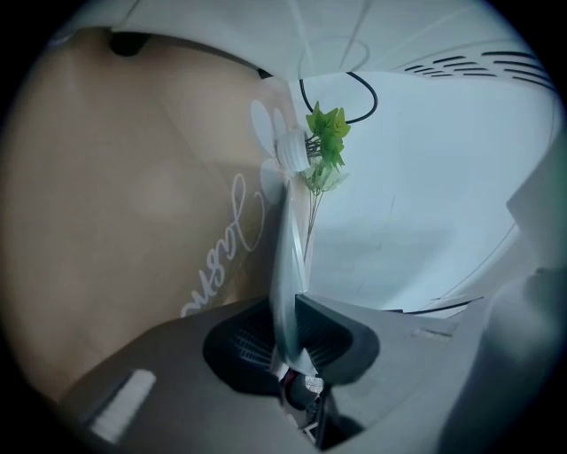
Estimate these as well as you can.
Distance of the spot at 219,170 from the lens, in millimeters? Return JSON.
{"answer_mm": 82}
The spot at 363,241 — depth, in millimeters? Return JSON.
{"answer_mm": 564}
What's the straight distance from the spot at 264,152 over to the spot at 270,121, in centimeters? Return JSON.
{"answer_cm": 6.1}
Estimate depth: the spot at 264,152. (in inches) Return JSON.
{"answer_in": 5.7}
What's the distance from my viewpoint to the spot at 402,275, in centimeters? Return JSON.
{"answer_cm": 69.1}
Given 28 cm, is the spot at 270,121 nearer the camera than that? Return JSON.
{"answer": true}
